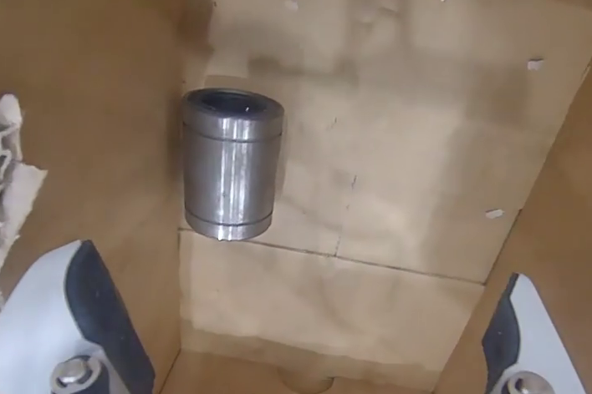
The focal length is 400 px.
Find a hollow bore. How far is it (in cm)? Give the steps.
Position in the image: (232, 171)
Opposite edges: (182, 164), (282, 164)
Size in pixels = 282 - 182 = 100 px
True size: about 5.1 cm
Depth = focal length * true size / size in pixels = 400 * 5.1 / 100 = 20.4 cm
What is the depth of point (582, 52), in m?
0.207
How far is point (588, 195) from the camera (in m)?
0.196
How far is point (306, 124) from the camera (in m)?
0.235
